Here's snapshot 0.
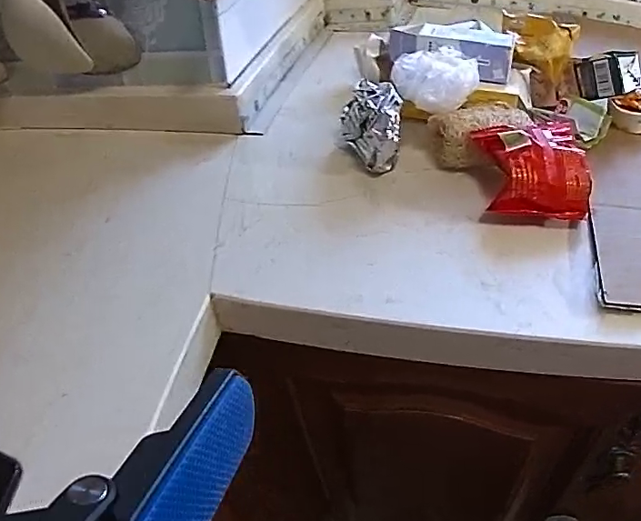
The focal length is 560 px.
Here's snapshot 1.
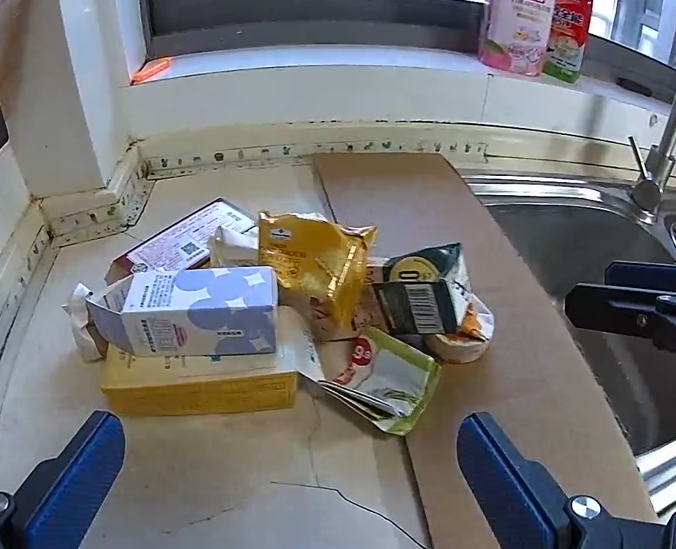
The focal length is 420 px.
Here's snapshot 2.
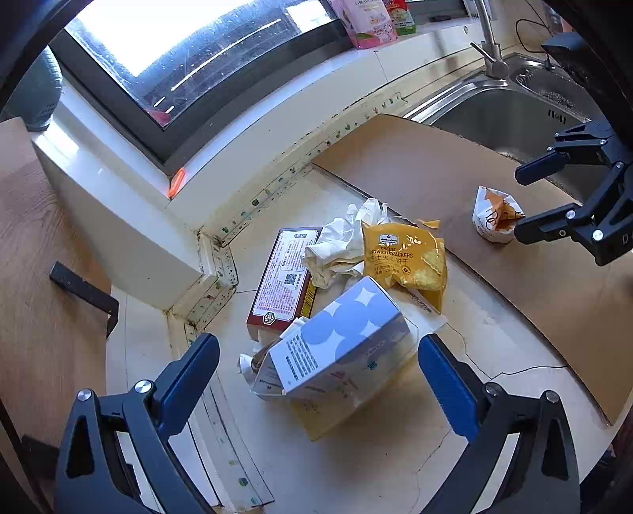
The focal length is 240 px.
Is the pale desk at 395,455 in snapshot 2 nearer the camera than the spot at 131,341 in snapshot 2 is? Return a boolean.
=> True
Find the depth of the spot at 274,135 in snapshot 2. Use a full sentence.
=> In camera coordinates, the spot at 274,135 in snapshot 2 has a depth of 12.9 in.
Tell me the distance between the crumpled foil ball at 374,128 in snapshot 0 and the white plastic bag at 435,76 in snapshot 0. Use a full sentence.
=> Going straight from the crumpled foil ball at 374,128 in snapshot 0 to the white plastic bag at 435,76 in snapshot 0 covers 2.4 in.
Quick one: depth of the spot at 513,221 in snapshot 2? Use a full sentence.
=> From the look of it, the spot at 513,221 in snapshot 2 is 6.1 in from the camera.
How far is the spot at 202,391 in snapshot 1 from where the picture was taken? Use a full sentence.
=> The spot at 202,391 in snapshot 1 has a depth from the camera of 8.8 in.
